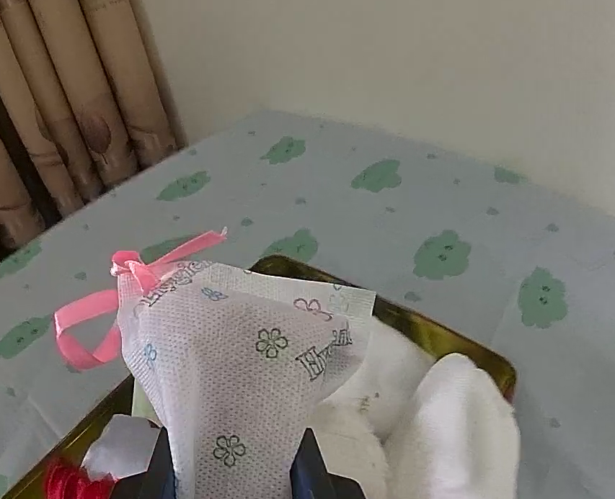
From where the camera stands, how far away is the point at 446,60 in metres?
0.437

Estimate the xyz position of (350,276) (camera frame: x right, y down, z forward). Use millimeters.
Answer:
(33, 20, 349)

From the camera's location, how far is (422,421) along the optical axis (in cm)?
17.2

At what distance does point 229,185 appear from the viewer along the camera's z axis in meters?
0.475

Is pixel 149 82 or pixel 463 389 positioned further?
pixel 149 82

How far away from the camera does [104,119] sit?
0.717m

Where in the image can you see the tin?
(474,350)

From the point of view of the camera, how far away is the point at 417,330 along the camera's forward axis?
0.803 feet

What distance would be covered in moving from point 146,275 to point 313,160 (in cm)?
39.8

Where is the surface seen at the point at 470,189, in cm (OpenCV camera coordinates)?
(16.8, -6.6, 43.5)

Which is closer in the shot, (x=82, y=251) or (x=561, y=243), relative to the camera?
(x=561, y=243)

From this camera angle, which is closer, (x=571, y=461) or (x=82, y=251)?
(x=571, y=461)

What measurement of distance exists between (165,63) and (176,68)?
31 millimetres

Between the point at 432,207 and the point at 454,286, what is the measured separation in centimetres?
10.5

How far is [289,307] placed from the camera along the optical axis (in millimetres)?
123

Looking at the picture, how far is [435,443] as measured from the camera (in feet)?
0.530

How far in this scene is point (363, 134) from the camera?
21.38 inches

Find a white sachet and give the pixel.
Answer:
[251,371]

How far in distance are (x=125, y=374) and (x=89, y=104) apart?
0.593 meters

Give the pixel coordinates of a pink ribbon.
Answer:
[92,335]
